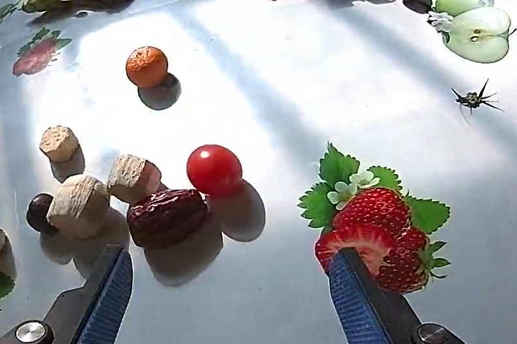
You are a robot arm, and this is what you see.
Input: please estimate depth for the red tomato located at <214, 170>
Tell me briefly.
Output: 8.3 inches from the camera.
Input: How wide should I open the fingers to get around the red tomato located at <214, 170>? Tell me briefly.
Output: roughly 1.2 inches
